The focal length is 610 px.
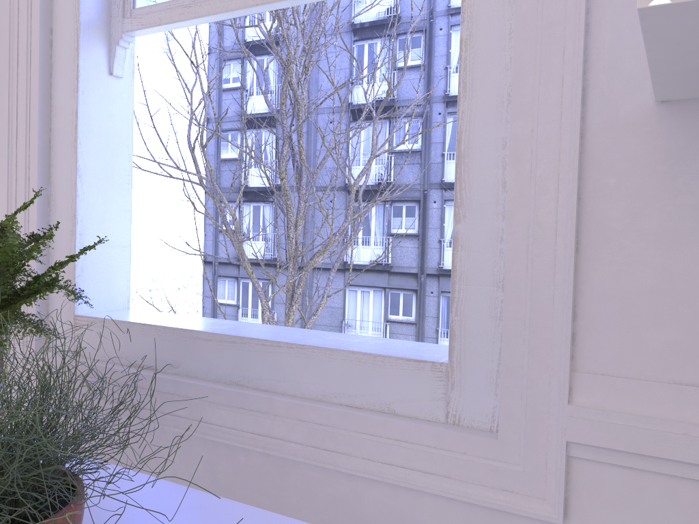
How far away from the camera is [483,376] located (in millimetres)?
1051

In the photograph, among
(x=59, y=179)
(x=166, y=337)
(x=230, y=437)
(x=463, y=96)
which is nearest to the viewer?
(x=463, y=96)

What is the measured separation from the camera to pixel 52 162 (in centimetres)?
161

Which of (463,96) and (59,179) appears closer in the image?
(463,96)

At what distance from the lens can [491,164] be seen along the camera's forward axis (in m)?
1.04

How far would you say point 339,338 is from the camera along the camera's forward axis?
1322mm

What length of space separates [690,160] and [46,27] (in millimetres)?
1547

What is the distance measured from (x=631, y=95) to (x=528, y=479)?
616 millimetres

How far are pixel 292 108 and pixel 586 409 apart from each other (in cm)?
260

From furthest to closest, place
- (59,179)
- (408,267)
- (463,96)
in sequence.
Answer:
(408,267) > (59,179) > (463,96)

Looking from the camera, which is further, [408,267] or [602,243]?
[408,267]

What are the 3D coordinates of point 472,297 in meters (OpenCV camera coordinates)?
(0.22, 0.06, 1.06)

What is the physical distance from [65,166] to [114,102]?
22cm

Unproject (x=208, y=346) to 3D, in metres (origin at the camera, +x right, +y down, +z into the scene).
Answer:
(-0.32, 0.19, 1.35)

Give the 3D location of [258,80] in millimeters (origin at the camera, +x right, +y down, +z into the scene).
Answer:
(-516, -1030, 3429)

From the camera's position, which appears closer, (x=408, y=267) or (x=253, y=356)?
(x=253, y=356)

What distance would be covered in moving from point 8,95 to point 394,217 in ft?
11.1

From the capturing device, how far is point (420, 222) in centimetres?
465

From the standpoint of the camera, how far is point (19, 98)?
5.27 ft

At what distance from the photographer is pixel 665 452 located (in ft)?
2.83

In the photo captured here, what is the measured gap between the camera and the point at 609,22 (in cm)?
91

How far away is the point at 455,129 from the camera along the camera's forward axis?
14.8ft

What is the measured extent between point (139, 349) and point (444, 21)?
387 cm
